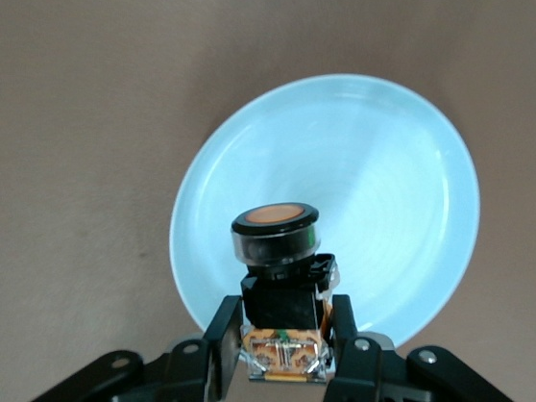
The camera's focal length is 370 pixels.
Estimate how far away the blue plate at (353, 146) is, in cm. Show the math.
Physical span ≈ 17.7 cm
Edges: (179, 193), (479, 218)
Apparent span = √((479 - 179)² + (218 - 193)²) = 301 px
Depth = focal length × physical span / apparent span = 370 × 17.7 / 301 = 21.8 cm
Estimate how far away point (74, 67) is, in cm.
17.8
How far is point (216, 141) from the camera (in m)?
0.191
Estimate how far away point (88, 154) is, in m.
0.190
